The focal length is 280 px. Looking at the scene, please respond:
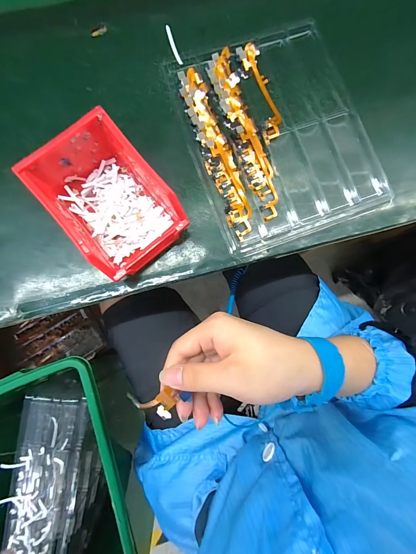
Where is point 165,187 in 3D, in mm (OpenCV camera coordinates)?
(-42, -89, 277)

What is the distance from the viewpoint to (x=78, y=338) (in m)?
0.85

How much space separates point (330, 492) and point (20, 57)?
580mm

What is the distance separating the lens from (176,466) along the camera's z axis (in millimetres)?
402

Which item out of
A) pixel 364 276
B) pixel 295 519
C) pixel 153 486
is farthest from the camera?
pixel 364 276

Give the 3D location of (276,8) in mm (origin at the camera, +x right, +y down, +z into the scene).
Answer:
(95, -371, 386)

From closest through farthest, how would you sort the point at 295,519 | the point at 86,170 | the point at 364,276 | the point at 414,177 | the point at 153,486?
the point at 295,519 < the point at 86,170 < the point at 414,177 < the point at 153,486 < the point at 364,276

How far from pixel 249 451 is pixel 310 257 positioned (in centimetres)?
88.3

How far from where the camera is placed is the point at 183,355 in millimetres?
226

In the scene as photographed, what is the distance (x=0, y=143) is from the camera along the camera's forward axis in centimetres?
34.6

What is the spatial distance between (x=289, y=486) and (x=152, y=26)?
544 mm

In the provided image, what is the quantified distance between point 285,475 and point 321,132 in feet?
1.29

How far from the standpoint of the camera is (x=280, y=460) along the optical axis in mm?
272

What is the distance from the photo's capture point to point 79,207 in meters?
0.34

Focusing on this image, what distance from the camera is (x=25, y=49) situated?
1.194ft

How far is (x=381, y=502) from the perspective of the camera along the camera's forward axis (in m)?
0.18

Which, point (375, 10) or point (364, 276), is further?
point (364, 276)

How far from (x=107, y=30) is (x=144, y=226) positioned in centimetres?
27.8

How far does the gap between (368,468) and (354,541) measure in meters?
0.04

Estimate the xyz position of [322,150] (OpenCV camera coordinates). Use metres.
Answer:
(0.148, -0.164, 0.361)

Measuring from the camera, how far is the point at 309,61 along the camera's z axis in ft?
1.25

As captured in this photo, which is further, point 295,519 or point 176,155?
point 176,155

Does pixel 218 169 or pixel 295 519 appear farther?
pixel 218 169
